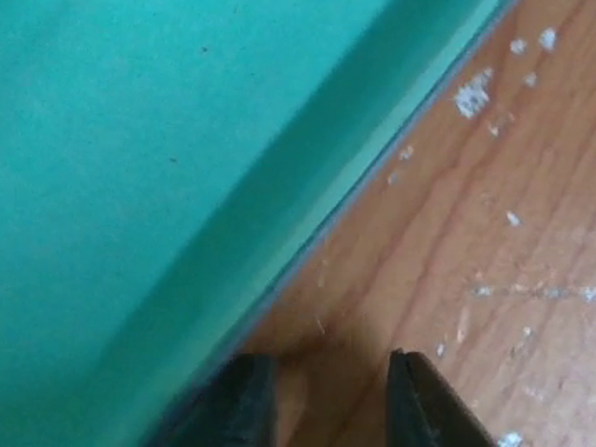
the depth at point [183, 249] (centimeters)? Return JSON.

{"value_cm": 10.0}

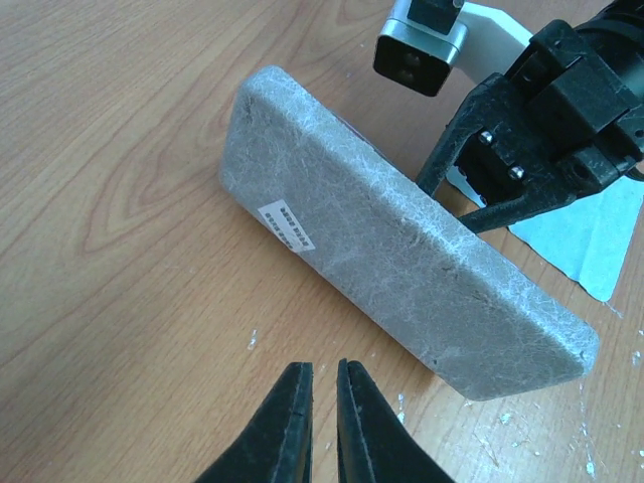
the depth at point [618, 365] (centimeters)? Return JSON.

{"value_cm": 23.5}

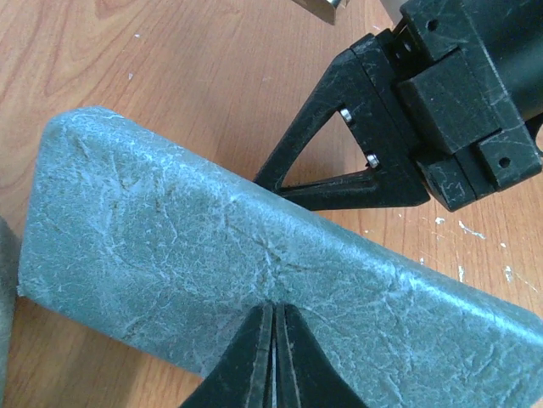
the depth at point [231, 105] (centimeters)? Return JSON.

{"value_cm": 20.4}

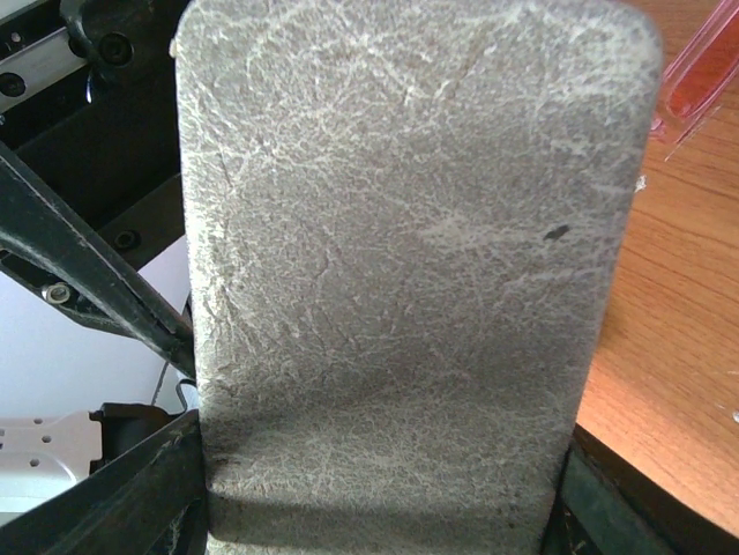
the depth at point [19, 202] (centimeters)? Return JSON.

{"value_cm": 8.5}

